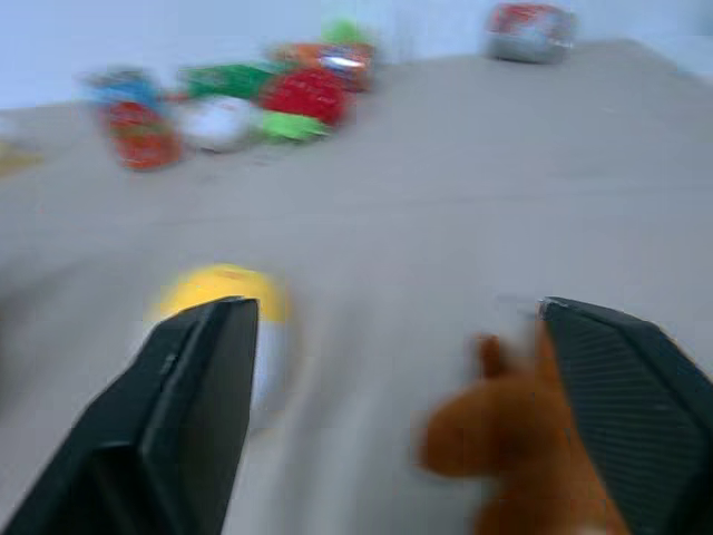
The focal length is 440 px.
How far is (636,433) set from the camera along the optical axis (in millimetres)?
69

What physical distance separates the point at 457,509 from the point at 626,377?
0.349 ft

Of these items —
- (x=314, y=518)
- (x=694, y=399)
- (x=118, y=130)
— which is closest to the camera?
(x=694, y=399)

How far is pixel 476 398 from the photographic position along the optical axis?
0.588ft

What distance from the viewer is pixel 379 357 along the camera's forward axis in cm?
21.4

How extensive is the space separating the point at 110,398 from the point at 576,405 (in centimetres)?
8.4

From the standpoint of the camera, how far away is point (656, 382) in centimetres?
6.6

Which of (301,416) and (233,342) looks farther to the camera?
(301,416)

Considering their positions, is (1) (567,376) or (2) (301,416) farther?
(2) (301,416)

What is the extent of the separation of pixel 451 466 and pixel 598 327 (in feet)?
0.350

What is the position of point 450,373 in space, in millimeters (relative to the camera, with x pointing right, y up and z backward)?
(46, -48, -198)

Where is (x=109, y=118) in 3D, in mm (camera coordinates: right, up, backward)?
(-226, 141, -411)

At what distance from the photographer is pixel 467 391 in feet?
0.609

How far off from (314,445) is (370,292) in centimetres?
9.1

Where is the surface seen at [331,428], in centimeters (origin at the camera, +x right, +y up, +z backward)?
(-0.8, -6.9, -19.0)

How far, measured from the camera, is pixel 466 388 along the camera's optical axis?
19.0cm

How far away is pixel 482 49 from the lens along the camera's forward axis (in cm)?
56.6

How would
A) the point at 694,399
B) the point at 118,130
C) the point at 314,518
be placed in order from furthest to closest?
1. the point at 118,130
2. the point at 314,518
3. the point at 694,399

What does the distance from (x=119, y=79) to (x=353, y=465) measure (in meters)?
0.409

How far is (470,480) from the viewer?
0.160 metres

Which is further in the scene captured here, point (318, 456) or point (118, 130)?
point (118, 130)

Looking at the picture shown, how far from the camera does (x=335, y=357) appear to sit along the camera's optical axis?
0.714 ft
